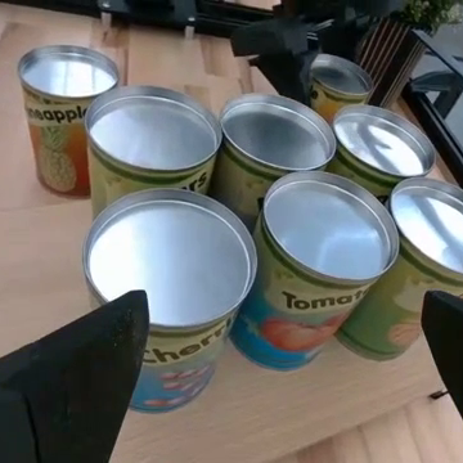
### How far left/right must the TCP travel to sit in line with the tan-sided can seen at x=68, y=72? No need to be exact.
Left by 6 in.

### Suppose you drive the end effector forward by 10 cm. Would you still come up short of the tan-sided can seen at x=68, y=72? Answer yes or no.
Yes.

